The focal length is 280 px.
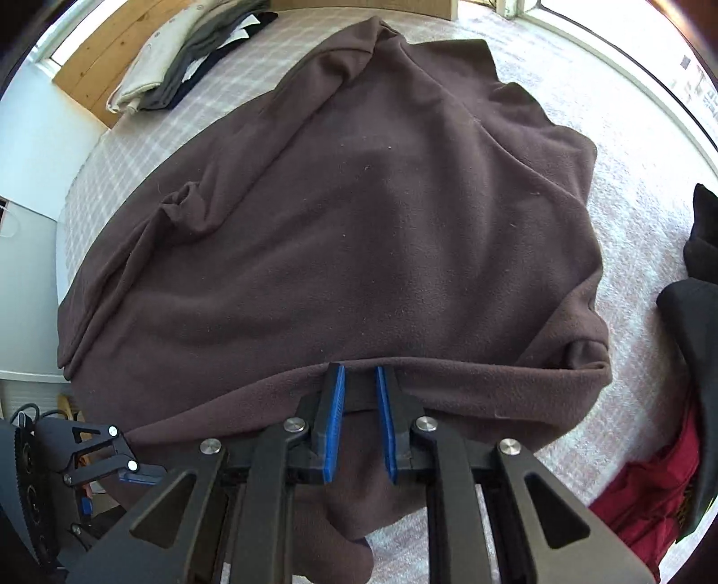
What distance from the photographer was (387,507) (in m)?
0.113

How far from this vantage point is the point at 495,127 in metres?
0.134

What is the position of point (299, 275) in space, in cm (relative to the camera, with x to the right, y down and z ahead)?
(-3.3, -1.4, 14.6)

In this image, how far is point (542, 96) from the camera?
142mm

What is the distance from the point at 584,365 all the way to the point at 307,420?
117 mm

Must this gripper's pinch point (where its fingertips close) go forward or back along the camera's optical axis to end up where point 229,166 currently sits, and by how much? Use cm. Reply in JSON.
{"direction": "forward", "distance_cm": 3.0}

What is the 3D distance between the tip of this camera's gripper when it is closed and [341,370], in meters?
0.020

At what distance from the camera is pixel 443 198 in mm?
131

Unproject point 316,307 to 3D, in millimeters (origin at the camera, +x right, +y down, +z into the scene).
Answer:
(-23, 3, 141)

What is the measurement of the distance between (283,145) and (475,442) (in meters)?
0.198

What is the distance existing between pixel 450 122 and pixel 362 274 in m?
0.105

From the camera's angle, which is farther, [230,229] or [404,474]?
[230,229]

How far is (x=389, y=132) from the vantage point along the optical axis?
0.144 meters

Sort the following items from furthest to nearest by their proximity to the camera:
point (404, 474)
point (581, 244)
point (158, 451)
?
1. point (158, 451)
2. point (581, 244)
3. point (404, 474)

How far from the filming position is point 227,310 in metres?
0.150

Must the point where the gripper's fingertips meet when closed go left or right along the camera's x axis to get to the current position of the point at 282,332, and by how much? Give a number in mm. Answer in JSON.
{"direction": "left", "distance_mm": 44}

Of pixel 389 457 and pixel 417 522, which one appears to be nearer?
pixel 389 457

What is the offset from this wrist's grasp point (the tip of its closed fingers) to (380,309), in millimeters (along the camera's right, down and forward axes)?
(8, -33, 2)

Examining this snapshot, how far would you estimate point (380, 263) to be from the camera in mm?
135

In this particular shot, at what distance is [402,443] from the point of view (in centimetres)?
7.3

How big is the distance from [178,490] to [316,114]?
0.720 feet

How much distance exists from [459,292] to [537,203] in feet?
0.220

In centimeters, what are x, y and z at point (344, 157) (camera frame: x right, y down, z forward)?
(-1.0, -8.4, 14.7)

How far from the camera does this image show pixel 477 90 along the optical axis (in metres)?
0.144

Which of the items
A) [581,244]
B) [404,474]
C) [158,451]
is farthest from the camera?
[158,451]

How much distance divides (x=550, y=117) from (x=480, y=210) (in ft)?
0.407
